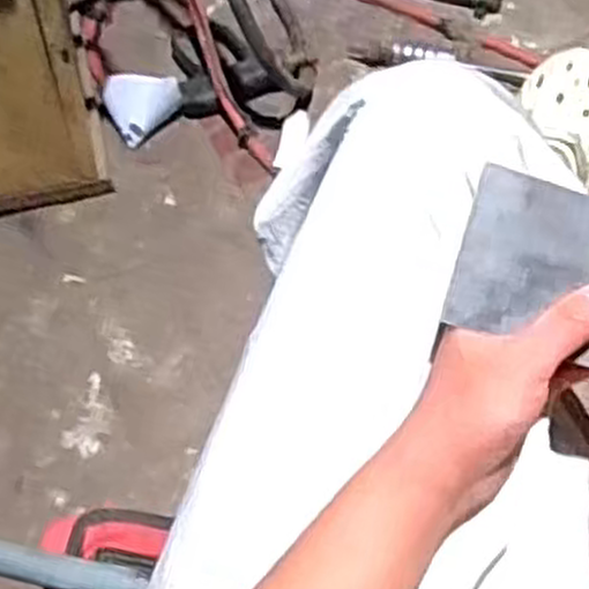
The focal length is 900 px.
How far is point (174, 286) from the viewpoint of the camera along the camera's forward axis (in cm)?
117.8

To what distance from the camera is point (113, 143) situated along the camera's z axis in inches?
50.65

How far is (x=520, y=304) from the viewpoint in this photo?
40.0 centimetres

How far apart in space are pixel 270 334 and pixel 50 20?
0.709 m

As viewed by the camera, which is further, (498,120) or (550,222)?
(498,120)

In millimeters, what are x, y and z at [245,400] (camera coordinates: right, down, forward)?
(-25, 55, 468)

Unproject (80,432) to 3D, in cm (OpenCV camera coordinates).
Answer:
(-24.8, 16.1, 106.2)

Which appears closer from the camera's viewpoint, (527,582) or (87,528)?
(527,582)

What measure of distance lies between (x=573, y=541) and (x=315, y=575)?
6.08 inches

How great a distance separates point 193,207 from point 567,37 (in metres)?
0.637

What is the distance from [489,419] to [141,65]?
115.9 cm

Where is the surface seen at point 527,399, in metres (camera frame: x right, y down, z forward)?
(0.098, 0.044, 0.376)

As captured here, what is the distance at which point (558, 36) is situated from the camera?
4.528 ft

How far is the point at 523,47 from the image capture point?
4.395 ft

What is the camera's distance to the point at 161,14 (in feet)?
4.698

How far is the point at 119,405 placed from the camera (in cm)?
108.2

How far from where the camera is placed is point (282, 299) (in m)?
0.481

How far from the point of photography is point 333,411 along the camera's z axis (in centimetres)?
45.9

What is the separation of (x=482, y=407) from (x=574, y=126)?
1.829 feet

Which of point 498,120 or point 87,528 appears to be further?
point 87,528

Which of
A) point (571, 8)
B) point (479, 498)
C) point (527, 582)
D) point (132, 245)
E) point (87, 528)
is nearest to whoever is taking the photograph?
point (479, 498)

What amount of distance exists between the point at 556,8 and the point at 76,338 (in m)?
0.891

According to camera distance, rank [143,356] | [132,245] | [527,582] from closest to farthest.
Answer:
[527,582] < [143,356] < [132,245]
